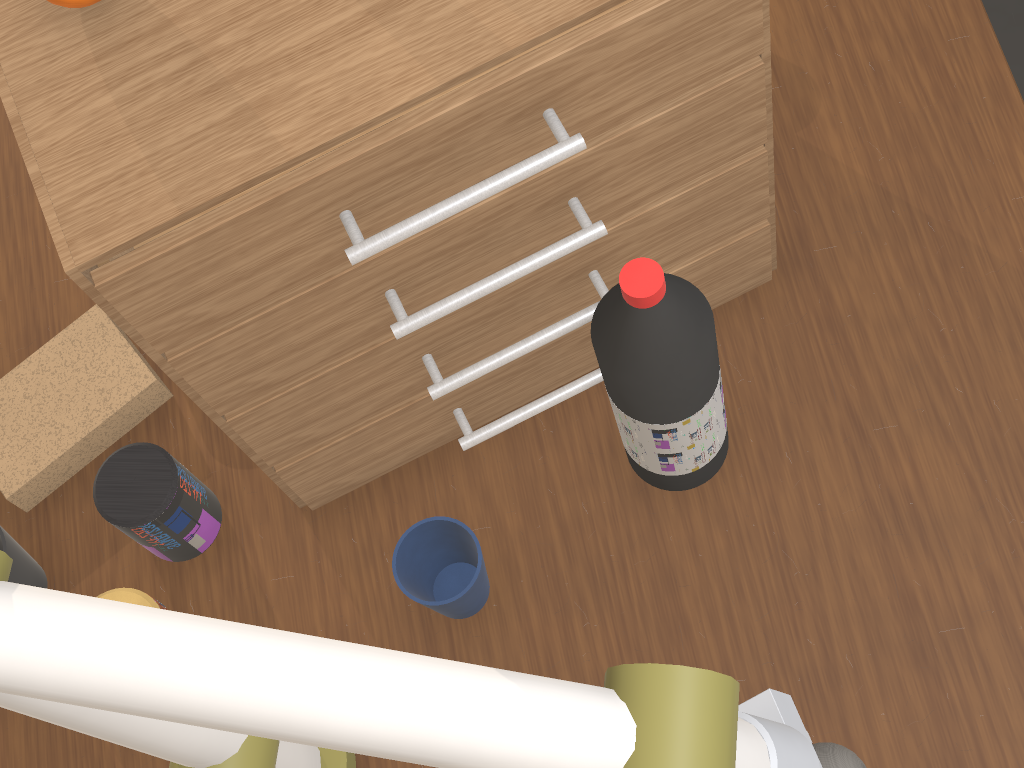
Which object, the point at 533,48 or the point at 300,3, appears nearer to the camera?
the point at 300,3

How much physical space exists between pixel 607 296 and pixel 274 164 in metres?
0.272

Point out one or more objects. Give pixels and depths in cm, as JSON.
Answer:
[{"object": "can", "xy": [157, 502], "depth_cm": 119.3}, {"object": "bottle", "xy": [662, 375], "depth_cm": 101.8}]

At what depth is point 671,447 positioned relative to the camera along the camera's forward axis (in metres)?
1.137

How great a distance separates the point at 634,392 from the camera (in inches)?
41.07

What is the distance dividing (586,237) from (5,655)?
478mm

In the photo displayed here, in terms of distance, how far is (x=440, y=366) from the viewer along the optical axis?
115.4 cm

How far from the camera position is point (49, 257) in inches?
56.73

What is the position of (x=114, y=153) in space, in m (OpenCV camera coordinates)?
(-0.245, -0.142, 0.904)

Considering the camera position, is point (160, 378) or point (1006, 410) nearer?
point (1006, 410)

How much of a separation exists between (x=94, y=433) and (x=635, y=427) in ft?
1.674

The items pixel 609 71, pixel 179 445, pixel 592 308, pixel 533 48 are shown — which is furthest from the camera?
pixel 179 445

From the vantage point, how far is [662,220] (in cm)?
111.1

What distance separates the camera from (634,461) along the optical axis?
1.211 meters

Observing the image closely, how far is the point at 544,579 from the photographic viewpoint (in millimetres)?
1224

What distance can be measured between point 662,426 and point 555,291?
0.135m

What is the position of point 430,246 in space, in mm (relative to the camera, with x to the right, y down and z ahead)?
(-56, -94, 1002)

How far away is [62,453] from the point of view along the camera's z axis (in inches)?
51.44
